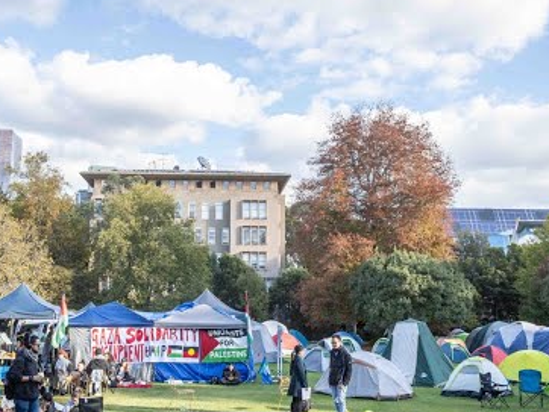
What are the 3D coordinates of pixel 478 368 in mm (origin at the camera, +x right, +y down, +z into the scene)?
(5650, 4567, 18260)

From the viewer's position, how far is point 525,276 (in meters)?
39.0

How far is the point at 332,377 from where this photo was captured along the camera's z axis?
40.7 ft

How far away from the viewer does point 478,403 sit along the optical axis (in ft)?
55.5

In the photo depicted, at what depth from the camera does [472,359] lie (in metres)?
18.7

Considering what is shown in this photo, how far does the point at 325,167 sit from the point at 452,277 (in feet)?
29.9

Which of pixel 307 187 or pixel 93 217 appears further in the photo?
pixel 93 217

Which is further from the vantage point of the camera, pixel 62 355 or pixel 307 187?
pixel 307 187

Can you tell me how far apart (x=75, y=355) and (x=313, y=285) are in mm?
18466

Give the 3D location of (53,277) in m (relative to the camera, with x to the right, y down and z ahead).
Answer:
(-13.24, 4.28, 37.02)

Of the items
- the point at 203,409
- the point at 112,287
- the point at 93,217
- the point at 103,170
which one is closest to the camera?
the point at 203,409

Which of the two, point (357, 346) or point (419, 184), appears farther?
point (419, 184)

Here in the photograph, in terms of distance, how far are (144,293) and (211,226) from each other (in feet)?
90.2

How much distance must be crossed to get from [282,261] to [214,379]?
45.0 m

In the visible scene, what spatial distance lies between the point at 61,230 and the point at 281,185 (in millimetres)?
28622

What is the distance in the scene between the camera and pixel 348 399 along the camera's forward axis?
55.6 ft

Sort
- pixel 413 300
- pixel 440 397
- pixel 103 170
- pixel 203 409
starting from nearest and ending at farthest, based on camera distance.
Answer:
pixel 203 409 → pixel 440 397 → pixel 413 300 → pixel 103 170

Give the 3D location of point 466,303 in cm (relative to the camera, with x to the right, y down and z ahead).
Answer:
(939, 488, 3256)

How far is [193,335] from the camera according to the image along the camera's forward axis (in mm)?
19866

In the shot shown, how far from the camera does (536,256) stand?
40.1 m

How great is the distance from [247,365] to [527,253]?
1069 inches

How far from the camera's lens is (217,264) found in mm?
49057

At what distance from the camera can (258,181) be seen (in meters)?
65.5
